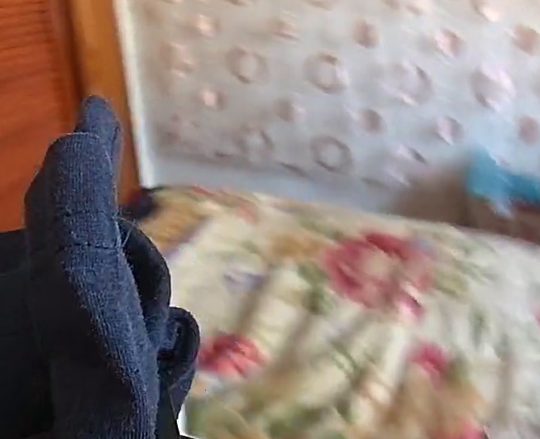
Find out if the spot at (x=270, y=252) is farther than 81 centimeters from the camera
Yep.
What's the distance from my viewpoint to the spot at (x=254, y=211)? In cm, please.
Somewhere near 128.8 centimeters.
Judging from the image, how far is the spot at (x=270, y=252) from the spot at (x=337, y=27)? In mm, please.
Roughly 1063 millimeters in a straight line.
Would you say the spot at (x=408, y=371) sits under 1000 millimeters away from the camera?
Yep.
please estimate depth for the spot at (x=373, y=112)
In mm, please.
About 1862 millimeters from the camera.
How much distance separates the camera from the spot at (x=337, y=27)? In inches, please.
Roughly 70.4 inches from the viewpoint.
